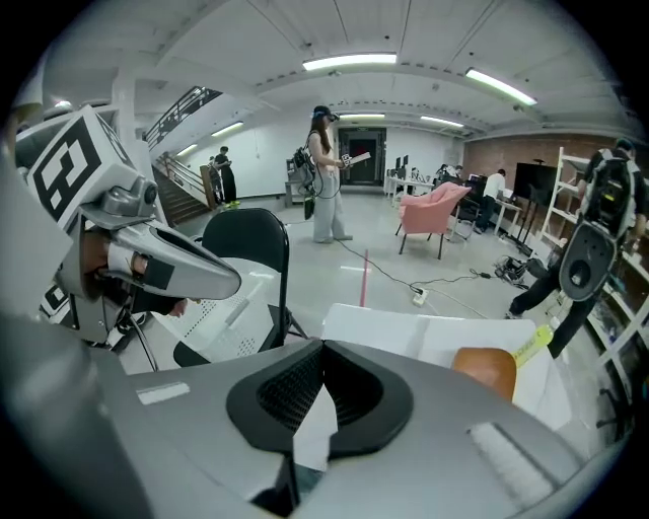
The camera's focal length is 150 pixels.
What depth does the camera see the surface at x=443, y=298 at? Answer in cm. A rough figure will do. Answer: 108
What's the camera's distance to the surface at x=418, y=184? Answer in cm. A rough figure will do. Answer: 243
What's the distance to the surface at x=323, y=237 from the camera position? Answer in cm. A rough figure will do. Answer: 201
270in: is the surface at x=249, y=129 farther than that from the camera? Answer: No
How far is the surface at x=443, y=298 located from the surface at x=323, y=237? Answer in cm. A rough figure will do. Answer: 151
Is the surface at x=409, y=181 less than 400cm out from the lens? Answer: Yes
